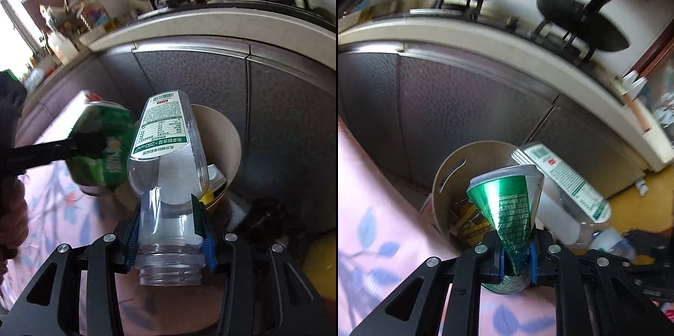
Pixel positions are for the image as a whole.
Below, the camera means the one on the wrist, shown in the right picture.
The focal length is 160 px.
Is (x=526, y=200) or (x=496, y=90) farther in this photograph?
(x=496, y=90)

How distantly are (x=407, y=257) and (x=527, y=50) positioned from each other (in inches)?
12.34

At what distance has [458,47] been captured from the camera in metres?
0.217

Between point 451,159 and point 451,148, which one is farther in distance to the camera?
point 451,148

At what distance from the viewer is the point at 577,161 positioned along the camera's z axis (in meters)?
0.390

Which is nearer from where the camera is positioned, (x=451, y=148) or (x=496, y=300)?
(x=496, y=300)

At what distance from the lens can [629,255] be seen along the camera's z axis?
109 mm

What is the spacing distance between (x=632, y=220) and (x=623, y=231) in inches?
1.93

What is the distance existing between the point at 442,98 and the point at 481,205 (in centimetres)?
32.2

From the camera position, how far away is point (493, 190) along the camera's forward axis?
3.68 inches

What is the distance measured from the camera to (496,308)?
11.1 cm

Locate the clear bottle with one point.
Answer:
(565, 191)

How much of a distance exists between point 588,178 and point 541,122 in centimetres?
23.9

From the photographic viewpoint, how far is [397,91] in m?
0.311

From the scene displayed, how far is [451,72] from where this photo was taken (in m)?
0.270

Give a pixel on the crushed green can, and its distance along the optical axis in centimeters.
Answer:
(511, 204), 8.9 centimeters

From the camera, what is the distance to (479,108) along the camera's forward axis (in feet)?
1.086

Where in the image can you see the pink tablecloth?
(351, 207)

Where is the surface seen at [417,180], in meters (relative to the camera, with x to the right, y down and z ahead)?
(-0.421, 0.053, 0.667)

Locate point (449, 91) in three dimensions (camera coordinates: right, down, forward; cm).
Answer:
(-12.5, -17.1, 30.5)

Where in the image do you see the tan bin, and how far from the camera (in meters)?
(446, 180), 0.249 meters
